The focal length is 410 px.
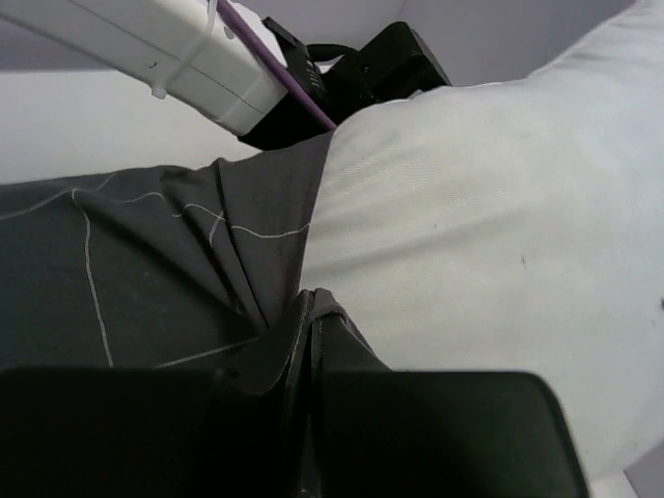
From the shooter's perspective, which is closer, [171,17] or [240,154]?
[171,17]

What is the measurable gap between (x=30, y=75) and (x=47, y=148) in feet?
0.387

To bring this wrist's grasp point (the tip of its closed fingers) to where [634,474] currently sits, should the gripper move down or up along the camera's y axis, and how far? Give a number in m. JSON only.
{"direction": "down", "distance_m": 0.248}

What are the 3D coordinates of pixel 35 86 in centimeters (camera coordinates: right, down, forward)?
(-35.9, -20.4, 48.6)

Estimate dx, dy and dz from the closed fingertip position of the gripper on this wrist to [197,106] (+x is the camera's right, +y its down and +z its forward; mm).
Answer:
(-75, -107, 96)

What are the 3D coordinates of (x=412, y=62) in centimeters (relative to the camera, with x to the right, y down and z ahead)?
(5.6, -13.5, 28.3)

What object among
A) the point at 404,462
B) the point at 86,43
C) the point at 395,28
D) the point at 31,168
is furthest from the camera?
the point at 31,168

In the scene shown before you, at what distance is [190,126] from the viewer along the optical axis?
1.728 feet

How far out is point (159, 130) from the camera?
0.509 m

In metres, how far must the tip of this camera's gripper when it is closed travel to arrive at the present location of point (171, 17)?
0.157

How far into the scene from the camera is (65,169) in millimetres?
448

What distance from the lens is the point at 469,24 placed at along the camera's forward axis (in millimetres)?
565

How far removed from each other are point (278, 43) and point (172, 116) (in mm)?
318

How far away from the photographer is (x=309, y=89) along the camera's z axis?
26.8 centimetres

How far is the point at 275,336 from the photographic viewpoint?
0.326ft

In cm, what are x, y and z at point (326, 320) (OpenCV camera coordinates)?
(-0.2, 1.8, 11.3)

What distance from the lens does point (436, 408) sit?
0.032 metres

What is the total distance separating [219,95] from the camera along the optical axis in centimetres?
24.3

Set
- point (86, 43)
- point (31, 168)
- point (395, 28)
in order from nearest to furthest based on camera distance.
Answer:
1. point (86, 43)
2. point (395, 28)
3. point (31, 168)

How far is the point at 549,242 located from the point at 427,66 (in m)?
0.162

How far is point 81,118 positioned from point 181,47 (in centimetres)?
35.9

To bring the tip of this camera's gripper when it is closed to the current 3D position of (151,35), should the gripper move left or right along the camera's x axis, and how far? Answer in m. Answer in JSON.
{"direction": "left", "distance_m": 0.083}

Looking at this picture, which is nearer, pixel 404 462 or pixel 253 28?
pixel 404 462

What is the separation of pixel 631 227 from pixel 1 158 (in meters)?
0.564

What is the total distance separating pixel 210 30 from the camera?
210 millimetres

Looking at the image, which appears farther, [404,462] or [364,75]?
[364,75]
